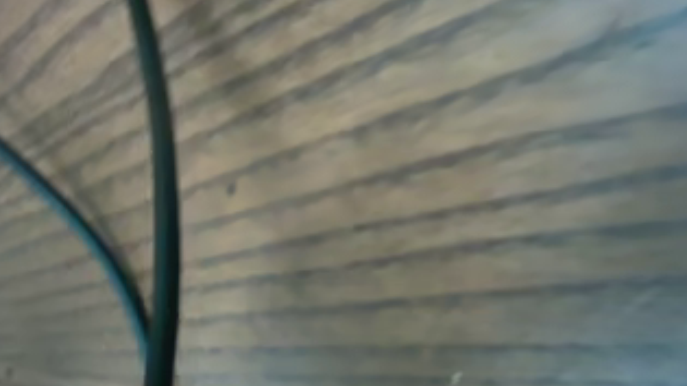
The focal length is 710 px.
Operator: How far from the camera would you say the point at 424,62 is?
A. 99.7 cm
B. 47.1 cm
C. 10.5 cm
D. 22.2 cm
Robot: C
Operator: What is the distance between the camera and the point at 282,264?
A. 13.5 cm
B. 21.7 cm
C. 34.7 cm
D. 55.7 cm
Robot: A
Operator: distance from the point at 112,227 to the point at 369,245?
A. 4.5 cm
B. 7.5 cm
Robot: B
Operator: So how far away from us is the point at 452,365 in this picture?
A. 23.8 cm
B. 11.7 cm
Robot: B
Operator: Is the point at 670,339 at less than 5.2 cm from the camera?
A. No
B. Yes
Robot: A
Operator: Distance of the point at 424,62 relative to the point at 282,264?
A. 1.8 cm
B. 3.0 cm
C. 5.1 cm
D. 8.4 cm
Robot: C
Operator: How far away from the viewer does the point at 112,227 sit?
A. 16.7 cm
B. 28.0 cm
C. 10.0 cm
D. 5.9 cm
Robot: A
